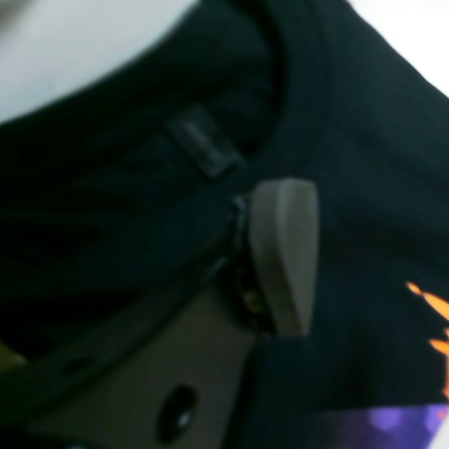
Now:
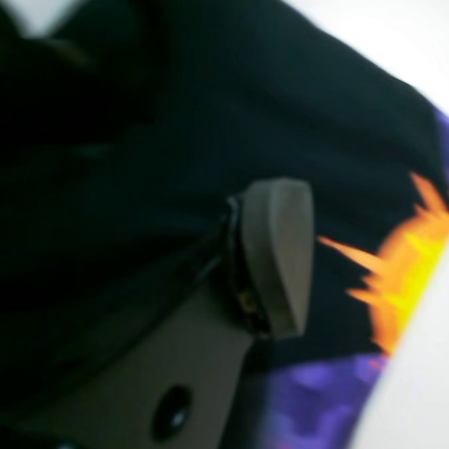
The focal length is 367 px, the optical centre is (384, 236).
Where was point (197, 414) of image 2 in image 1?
on the gripper
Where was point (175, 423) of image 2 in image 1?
on the gripper
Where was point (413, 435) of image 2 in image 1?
out of view
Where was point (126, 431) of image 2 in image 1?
on the gripper
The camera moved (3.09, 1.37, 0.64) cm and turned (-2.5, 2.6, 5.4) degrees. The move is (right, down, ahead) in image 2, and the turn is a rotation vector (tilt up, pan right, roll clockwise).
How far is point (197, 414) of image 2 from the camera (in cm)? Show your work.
In image 1: it moves with the camera, so can't triangulate
Depth by eye ≈ 7.2 cm
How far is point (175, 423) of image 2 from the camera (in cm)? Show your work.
In image 1: it moves with the camera, so can't triangulate
Depth by eye ≈ 6.6 cm
